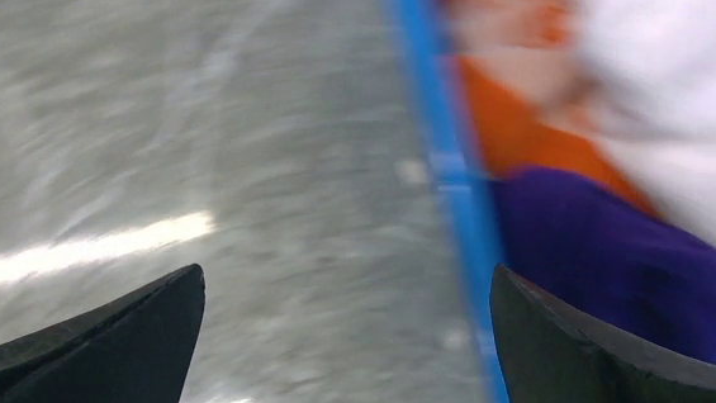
Tell me the sideways distance I'd have to cover to line up with the purple towel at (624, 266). (in cm) 12.6cm to the right.
What's the approach distance from the fingertips to the purple towel? (in cm) 4.9cm.
